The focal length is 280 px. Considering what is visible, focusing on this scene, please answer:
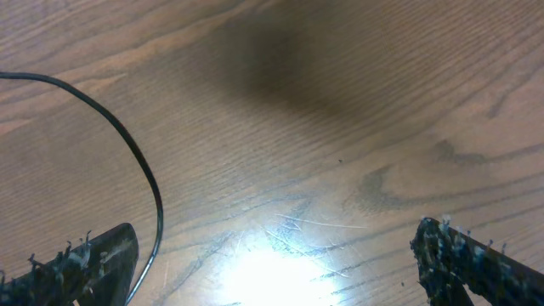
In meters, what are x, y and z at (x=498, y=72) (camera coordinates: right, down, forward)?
(0.205, -0.071, 0.245)

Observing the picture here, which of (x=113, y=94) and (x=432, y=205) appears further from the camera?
(x=113, y=94)

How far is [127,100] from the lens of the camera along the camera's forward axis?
0.265 meters

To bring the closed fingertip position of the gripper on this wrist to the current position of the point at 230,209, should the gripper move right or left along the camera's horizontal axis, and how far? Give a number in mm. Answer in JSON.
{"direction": "left", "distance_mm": 36}

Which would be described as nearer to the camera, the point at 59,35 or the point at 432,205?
the point at 432,205

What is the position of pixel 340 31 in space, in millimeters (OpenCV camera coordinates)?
(66, -111, 255)

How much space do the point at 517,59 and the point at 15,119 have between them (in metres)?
0.477

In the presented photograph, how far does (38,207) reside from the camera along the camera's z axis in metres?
0.267

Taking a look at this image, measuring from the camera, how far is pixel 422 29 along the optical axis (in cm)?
25.0

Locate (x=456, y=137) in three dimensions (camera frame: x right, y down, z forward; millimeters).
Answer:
(168, -13, 245)

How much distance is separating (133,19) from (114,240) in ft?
0.851

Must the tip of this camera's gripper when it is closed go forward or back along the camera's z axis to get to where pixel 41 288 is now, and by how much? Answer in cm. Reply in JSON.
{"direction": "back", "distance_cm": 3.7}

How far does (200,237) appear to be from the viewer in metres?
0.257

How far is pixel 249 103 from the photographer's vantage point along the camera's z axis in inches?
10.16

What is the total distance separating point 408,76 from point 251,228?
20.0cm

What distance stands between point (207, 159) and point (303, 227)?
10.8 cm

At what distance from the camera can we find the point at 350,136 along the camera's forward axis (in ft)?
0.825

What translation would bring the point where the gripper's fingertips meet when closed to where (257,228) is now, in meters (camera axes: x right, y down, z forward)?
(-0.011, 0.035, 0.159)

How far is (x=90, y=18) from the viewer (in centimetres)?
27.0

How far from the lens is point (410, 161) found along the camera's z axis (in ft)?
0.811

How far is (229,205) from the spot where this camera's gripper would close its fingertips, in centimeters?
16.6

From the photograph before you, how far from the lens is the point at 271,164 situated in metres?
0.255

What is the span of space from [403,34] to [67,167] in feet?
1.125
